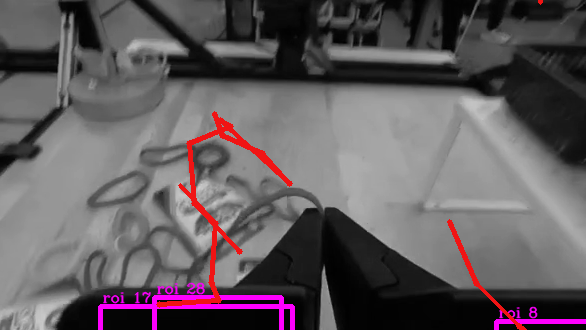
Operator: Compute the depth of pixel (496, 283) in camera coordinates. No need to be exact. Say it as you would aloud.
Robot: thirty-one centimetres
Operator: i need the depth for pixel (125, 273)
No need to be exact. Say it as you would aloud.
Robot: twenty-nine centimetres
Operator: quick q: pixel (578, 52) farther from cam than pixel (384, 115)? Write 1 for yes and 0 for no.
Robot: 0
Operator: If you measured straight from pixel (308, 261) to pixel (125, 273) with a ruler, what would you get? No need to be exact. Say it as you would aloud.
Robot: twenty-nine centimetres
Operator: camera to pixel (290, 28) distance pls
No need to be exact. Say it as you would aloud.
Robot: fifty-six centimetres
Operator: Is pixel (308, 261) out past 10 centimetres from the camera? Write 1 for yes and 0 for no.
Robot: 0
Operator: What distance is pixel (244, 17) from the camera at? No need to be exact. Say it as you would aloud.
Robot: two hundred forty-four centimetres
